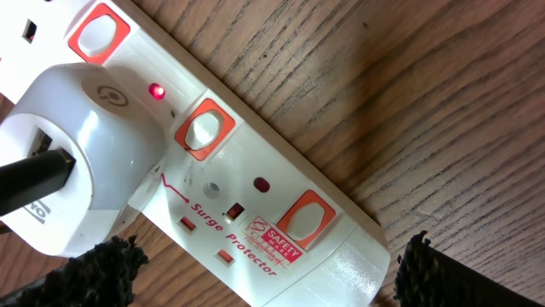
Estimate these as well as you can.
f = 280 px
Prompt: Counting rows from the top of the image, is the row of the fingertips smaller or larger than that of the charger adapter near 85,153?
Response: larger

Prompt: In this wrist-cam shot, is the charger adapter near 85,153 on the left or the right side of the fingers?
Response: left

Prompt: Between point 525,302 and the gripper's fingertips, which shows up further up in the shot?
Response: the gripper's fingertips

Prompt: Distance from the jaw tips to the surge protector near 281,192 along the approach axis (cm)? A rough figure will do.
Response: approximately 2 cm

